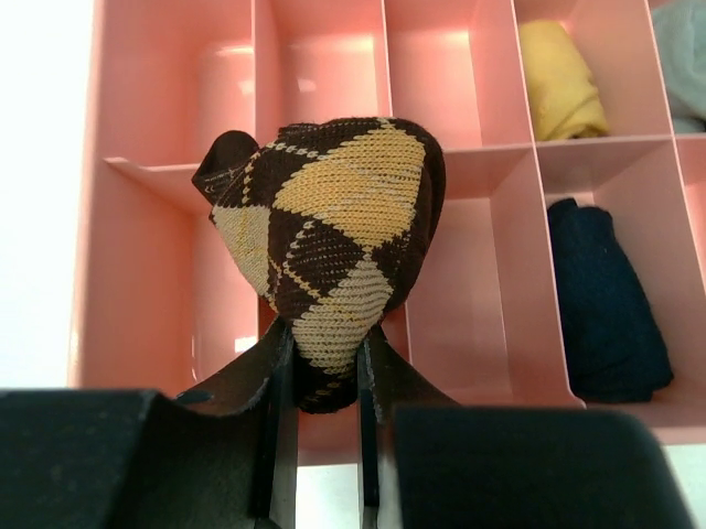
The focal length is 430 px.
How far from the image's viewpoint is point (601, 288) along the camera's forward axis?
20.3 cm

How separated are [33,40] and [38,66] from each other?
0.019 m

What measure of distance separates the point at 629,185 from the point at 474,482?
0.727 ft

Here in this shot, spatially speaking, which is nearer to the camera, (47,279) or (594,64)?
(594,64)

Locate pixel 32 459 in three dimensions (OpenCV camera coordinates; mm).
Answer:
(-23, 14, 31)

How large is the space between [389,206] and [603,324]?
0.479 feet

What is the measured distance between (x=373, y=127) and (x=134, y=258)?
13.1cm

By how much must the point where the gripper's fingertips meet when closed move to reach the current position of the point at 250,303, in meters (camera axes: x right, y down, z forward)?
(-0.049, 0.002, 0.086)

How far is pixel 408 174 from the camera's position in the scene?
0.363 feet

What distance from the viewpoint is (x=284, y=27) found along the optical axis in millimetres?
250

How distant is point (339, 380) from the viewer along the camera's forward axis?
8.6 centimetres

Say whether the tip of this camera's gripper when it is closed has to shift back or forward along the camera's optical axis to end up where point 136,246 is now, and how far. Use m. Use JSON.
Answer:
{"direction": "forward", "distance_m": 0.040}

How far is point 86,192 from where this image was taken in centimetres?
16.4

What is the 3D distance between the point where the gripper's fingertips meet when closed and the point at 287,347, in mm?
46

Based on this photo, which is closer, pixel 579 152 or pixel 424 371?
pixel 579 152

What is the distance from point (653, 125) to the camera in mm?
184

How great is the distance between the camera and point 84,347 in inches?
6.08

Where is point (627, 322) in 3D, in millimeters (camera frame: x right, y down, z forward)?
(126, 25, 195)

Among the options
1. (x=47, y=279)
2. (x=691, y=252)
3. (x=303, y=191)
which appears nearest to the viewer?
(x=303, y=191)

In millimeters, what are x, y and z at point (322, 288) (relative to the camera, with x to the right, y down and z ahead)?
(-7, 5, 105)

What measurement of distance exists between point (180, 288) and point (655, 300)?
22.9 centimetres

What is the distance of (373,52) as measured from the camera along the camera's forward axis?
260mm

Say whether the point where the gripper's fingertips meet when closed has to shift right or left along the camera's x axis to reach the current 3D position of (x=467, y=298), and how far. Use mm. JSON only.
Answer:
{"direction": "right", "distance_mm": 69}

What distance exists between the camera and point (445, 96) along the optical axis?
0.833ft

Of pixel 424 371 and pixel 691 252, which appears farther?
pixel 424 371

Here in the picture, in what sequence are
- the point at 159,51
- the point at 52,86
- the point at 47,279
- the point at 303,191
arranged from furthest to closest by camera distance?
the point at 52,86, the point at 47,279, the point at 159,51, the point at 303,191

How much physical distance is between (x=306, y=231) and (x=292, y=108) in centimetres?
17.3
